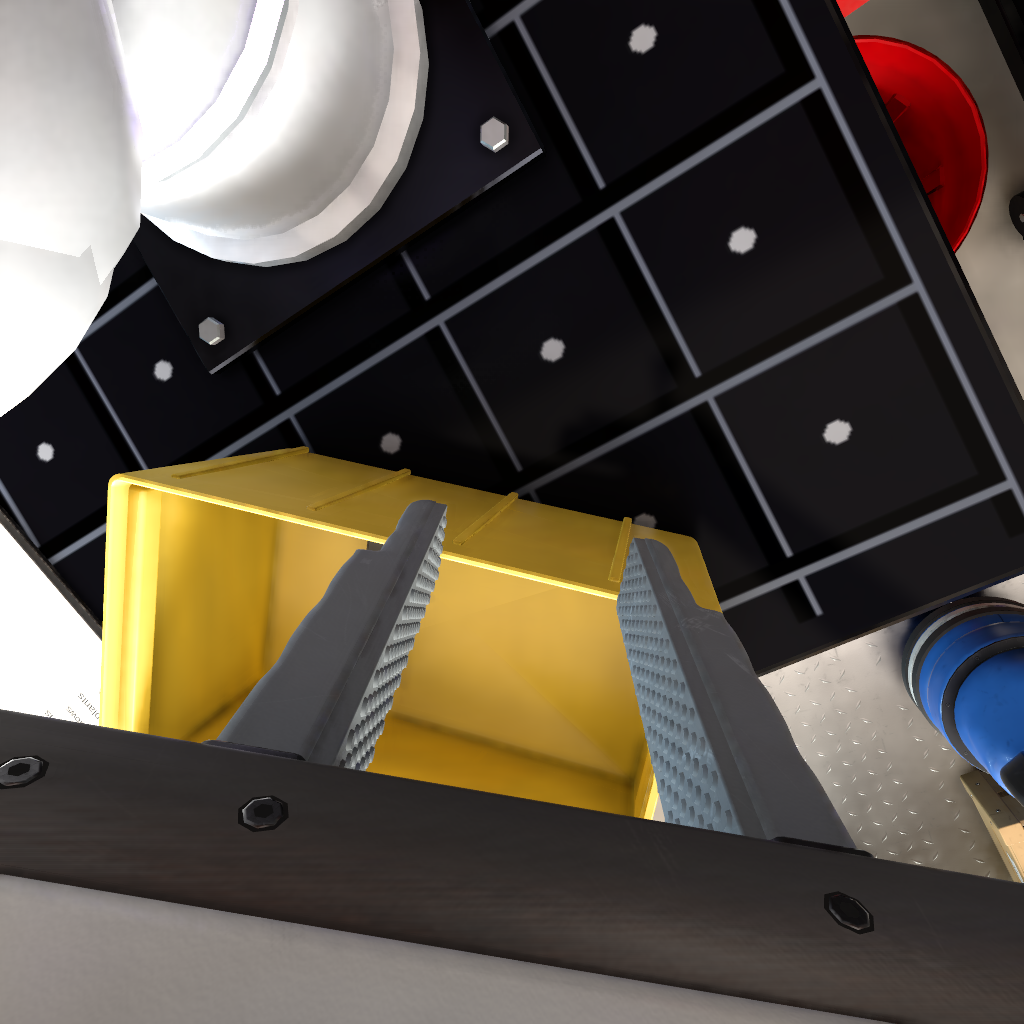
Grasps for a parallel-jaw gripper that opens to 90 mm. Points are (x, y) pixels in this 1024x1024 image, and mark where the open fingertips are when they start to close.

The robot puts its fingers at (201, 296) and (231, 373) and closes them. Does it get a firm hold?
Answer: No

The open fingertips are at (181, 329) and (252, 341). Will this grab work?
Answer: Yes

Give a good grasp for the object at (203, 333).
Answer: [[188, 326], [244, 335]]

